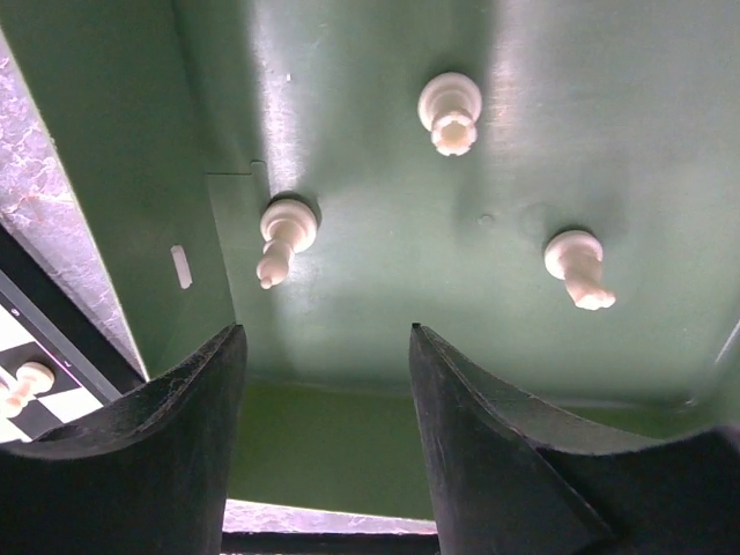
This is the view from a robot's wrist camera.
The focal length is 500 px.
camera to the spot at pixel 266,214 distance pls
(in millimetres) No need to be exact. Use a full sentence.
The spot at pixel 266,214 appears at a camera distance of 168 mm.

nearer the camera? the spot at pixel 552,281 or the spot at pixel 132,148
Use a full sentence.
Comparing how far the spot at pixel 552,281 and the spot at pixel 132,148 are from the camera, the nearer is the spot at pixel 132,148.

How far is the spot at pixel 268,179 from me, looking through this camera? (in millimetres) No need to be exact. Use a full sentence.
The z-distance from the camera to the spot at pixel 268,179 is 167 mm.

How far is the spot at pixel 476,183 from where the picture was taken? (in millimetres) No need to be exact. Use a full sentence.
The camera sees the spot at pixel 476,183 at a depth of 162 mm.

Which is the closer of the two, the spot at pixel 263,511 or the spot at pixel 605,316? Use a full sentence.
Comparing how far the spot at pixel 263,511 and the spot at pixel 605,316 are from the camera, the nearer is the spot at pixel 605,316.

